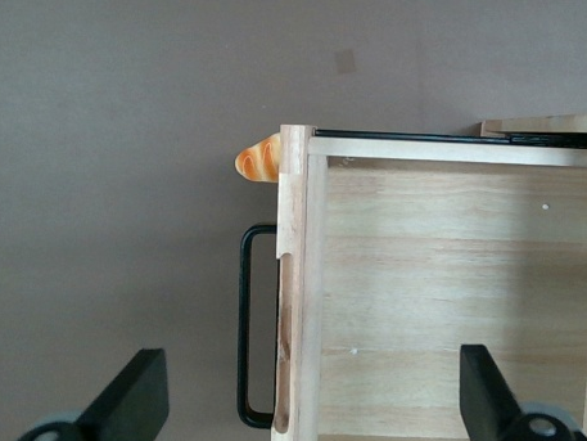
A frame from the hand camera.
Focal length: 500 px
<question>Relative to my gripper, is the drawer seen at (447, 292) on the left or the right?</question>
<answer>right</answer>
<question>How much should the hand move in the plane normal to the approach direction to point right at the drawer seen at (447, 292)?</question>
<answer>103mm to the right, 99mm down.</answer>
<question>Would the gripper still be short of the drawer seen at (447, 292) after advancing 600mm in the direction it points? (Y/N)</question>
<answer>N.</answer>
